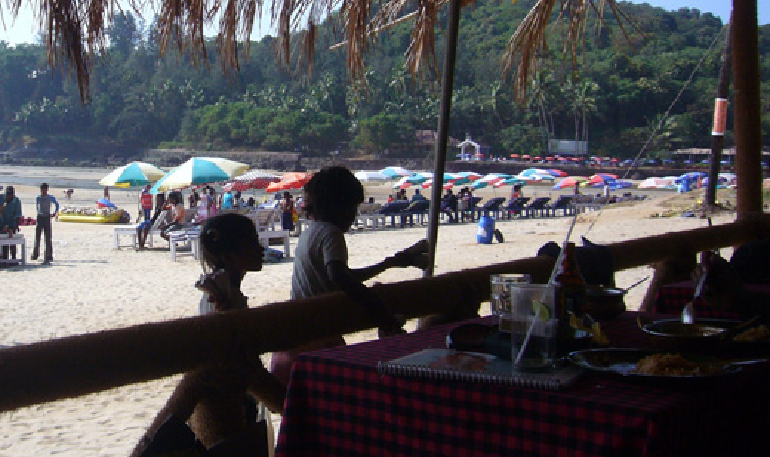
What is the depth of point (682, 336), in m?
1.82
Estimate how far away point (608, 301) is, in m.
2.18
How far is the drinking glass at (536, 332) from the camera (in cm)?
154.4
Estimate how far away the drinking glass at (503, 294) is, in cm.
182.6
